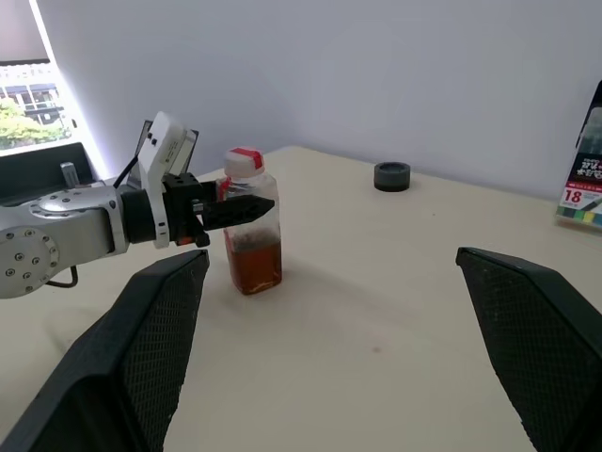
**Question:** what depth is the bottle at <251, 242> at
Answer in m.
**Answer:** About 0.370 m.

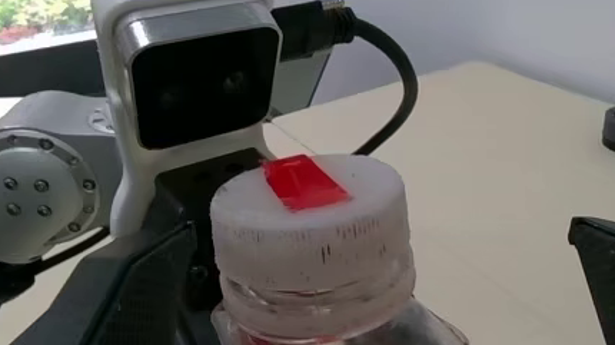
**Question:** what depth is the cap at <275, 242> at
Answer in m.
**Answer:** About 0.101 m.

